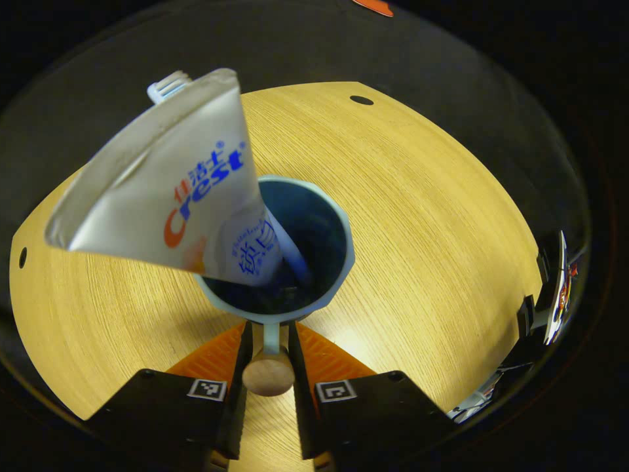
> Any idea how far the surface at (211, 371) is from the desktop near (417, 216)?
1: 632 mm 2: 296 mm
2
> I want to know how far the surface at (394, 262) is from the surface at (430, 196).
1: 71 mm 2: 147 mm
2
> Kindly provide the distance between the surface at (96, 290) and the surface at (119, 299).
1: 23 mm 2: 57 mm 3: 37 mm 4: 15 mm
2
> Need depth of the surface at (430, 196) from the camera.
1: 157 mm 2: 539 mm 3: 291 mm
3
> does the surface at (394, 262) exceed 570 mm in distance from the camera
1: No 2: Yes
1
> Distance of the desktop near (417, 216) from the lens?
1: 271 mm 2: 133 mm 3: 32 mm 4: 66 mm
1
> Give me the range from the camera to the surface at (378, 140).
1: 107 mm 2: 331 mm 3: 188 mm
2
